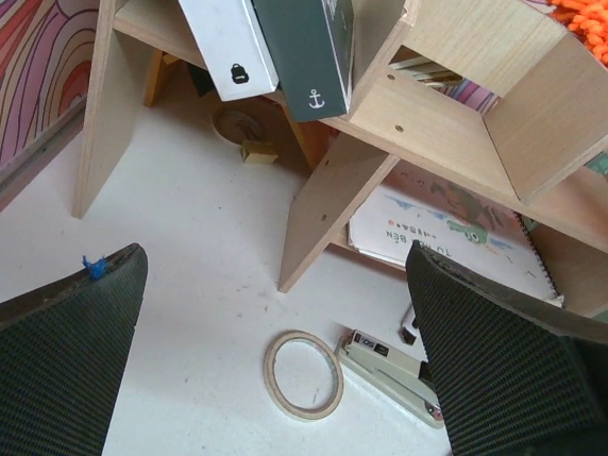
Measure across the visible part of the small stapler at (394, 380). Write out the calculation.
Actual size ≈ 5.2 cm
Endpoints: (385, 394), (410, 357)
Apparent size = √((410 - 385)² + (394 - 357)²) = 45 px
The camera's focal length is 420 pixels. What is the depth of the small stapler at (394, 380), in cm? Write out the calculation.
Distance from the camera = focal length × actual size / apparent size = 420 × 5.2 / 45 = 48.5 cm
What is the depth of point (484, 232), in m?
0.52
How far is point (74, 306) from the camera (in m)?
0.10
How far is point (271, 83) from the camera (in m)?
0.26
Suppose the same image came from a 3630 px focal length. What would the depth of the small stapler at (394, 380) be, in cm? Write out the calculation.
Distance from the camera = focal length × actual size / apparent size = 3630 × 5.2 / 45 = 419.5 cm
